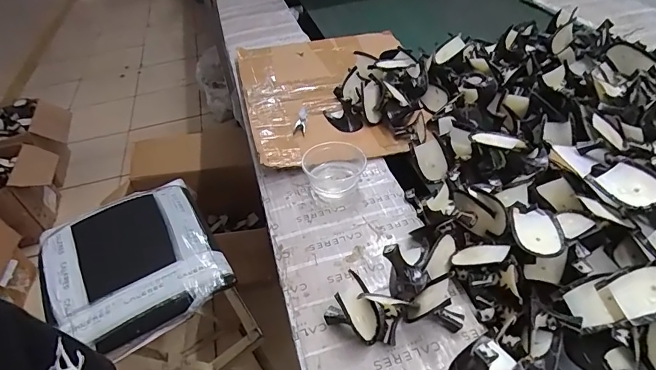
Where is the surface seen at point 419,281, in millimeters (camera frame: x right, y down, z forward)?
(99, 105, 460)

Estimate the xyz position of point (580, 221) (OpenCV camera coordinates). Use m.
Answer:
(0.273, 0.039, 0.460)

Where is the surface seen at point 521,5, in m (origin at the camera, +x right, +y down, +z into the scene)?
(0.507, -0.470, 1.100)

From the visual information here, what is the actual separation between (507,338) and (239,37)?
3.071ft

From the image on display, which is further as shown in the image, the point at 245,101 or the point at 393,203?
the point at 245,101

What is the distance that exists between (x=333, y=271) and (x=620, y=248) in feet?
1.047

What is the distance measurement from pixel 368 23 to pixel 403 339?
3.422 feet

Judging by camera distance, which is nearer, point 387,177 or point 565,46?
point 387,177

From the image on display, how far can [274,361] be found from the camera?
1.405m

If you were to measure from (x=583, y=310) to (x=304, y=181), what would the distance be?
1.220 feet

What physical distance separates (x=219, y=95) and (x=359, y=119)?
1.598 metres

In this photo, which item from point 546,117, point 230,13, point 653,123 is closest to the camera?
point 653,123

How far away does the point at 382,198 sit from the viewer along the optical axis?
1.944 feet

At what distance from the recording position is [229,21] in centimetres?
117.5

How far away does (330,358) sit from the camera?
431 mm

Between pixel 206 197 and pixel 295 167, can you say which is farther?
pixel 206 197

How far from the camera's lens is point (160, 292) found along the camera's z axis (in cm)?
74.6

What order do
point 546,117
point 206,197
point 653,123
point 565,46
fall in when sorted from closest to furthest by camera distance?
point 653,123 < point 546,117 < point 565,46 < point 206,197

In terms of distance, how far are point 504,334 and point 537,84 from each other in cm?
45.1

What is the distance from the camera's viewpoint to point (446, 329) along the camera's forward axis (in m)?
0.442

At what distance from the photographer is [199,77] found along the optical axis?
2.311 meters

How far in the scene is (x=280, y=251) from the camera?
539mm

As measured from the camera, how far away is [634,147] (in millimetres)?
496
